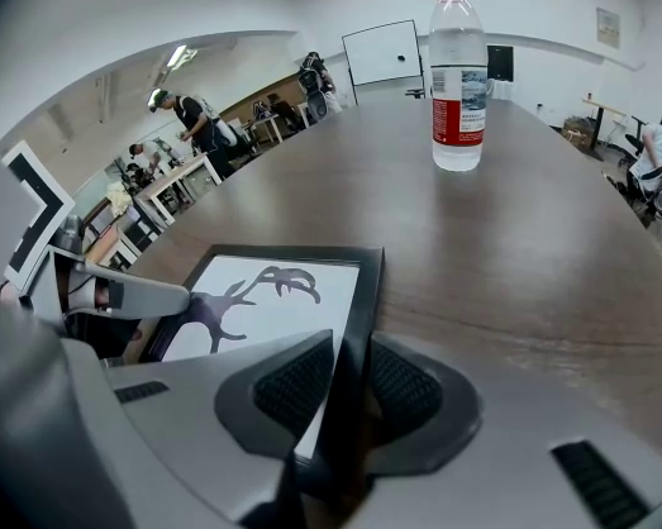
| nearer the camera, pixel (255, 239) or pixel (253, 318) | Pixel (253, 318). |
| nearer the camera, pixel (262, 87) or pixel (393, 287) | Pixel (393, 287). |
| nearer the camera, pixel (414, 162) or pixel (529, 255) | Pixel (529, 255). |
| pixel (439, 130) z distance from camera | 16.9 centimetres. |
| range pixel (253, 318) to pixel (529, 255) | 21.8 centimetres. |
